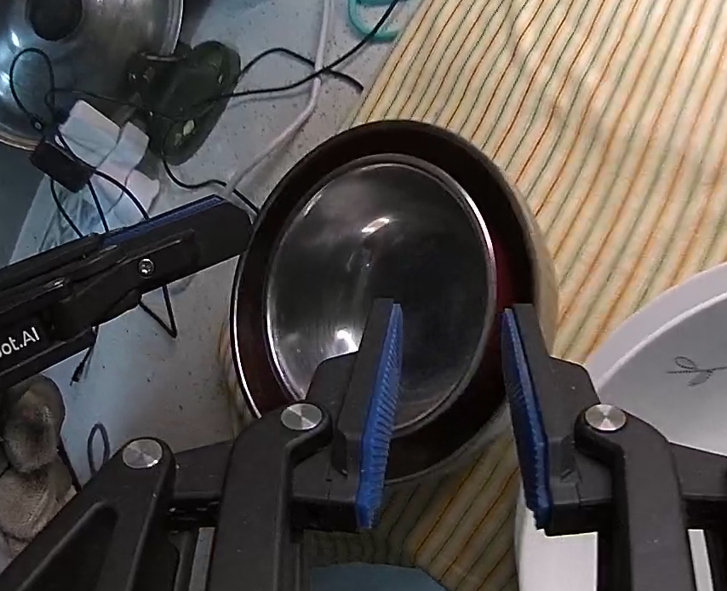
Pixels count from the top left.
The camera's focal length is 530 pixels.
Seen from the camera, of the spot at <208, 439> and the spot at <140, 370> the further one is the spot at <140, 370>.
Measured in 3D, the distance from the spot at <208, 439> to the spot at <717, 111> is 38.8 cm.
When the spot at <717, 111> and the spot at <144, 52> are compared by camera distance, the farther is the spot at <144, 52>.
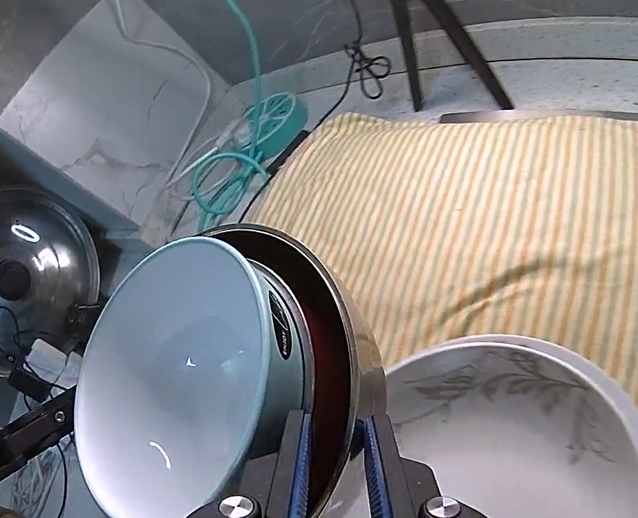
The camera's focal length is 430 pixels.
Seen from the camera, of the spot at <258, 415> and the spot at <257, 157> the further one is the spot at <257, 157>.
Measured in 3D, the distance from the spot at <258, 415> to the spot at <278, 128> is 48.7 cm.
